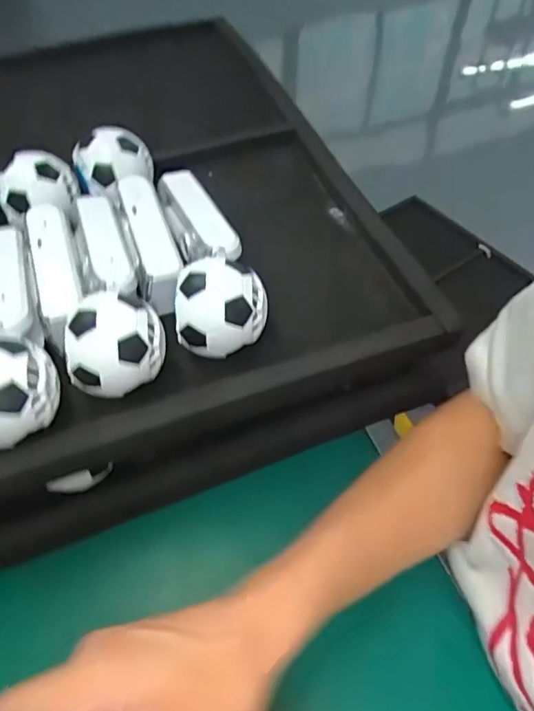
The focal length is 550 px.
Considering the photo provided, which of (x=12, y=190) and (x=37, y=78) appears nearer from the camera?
(x=12, y=190)

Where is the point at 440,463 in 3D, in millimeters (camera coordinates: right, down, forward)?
(107, 67, 340)

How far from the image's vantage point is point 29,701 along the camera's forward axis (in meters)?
0.231

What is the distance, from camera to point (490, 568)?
329 millimetres

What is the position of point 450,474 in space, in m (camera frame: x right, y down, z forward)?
(0.114, 0.074, 0.343)

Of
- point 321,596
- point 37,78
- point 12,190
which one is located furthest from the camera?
point 37,78

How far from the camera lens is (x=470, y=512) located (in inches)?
13.74

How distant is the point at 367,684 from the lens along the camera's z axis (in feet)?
1.177

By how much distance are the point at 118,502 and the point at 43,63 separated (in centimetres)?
49.4

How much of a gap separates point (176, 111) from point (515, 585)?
1.623ft

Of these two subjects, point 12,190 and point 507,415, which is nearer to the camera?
point 507,415

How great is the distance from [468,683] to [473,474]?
0.448 ft

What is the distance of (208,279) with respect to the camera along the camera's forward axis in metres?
0.336

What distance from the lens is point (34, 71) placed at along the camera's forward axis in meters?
0.607

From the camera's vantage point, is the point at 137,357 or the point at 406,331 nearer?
the point at 137,357

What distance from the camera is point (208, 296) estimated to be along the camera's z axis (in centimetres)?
33.0

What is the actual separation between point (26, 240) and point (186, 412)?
0.579 feet

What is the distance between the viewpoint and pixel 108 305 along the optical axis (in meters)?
0.323

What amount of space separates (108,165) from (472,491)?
13.95 inches

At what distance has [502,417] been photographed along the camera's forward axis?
337mm

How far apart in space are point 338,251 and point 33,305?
0.243 meters

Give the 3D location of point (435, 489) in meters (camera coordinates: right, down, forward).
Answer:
(0.104, 0.083, 0.341)

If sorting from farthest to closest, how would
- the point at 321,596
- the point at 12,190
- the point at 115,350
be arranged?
the point at 12,190 > the point at 115,350 > the point at 321,596
